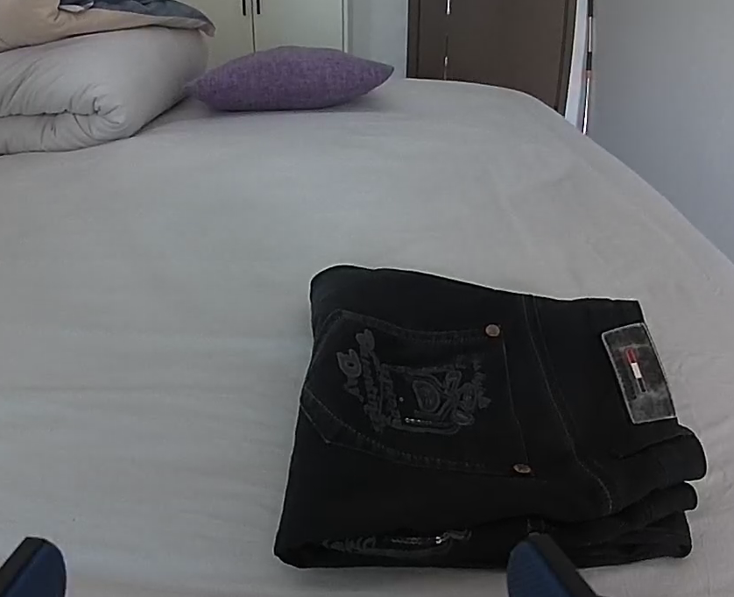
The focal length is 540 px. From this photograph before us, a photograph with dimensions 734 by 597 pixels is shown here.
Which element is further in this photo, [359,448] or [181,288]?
[181,288]

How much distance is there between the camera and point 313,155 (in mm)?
930

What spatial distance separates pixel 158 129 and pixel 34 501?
1.058 metres

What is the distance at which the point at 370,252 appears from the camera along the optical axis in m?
0.616

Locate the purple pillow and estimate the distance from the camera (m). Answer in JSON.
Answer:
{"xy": [288, 78], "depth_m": 1.211}

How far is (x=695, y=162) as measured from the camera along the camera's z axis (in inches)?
85.88

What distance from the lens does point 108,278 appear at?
56.1 cm

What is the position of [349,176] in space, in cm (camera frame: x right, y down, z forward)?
(-2.3, -19.0, 83.1)

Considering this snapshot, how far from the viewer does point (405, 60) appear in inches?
129.01

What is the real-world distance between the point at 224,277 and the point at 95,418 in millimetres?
228

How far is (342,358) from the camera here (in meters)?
0.357

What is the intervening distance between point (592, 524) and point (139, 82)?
1.193 meters

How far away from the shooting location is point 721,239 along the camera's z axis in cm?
201.8

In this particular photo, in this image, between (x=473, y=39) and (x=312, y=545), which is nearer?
(x=312, y=545)

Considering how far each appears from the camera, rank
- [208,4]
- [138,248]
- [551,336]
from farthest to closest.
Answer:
[208,4] → [138,248] → [551,336]

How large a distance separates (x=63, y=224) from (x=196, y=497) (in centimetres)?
55.2

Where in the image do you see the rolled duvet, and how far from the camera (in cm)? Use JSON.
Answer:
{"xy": [39, 99], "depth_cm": 98.4}

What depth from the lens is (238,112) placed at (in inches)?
50.17

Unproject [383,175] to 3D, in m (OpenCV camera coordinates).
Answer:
(0.029, -0.193, 0.841)
